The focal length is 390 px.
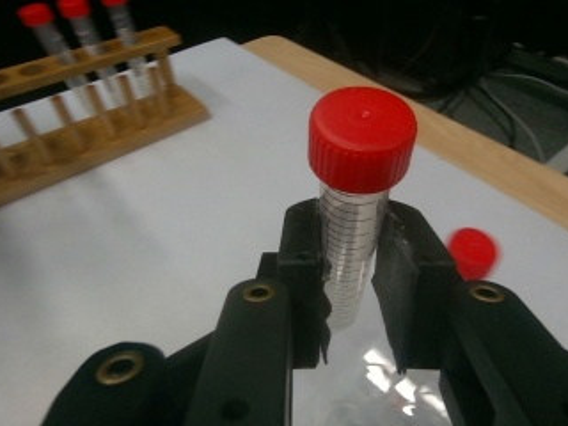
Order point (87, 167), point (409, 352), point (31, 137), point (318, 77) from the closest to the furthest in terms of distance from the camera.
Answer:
point (409, 352)
point (31, 137)
point (87, 167)
point (318, 77)

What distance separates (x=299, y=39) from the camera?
1557mm

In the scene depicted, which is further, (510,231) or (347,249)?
(510,231)

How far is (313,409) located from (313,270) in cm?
18.9

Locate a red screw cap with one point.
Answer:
(362, 134)

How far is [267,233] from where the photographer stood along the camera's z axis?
0.33m

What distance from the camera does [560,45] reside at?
1.70 meters

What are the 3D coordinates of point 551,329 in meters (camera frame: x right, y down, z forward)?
(0.184, 0.080, 0.252)

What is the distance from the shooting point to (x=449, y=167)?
1.217 ft

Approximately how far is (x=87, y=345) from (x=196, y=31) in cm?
115.9

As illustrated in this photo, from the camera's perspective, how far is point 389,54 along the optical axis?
145.9 centimetres

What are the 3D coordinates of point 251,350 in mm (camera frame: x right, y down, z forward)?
(-5, 20, 56)

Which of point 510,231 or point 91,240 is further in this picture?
point 91,240

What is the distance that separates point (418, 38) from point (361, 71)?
0.810ft

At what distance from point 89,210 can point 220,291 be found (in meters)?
0.15

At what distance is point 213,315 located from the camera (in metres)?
0.28

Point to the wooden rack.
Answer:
[70,114]

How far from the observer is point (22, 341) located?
272 millimetres

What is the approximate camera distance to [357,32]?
145.7 centimetres
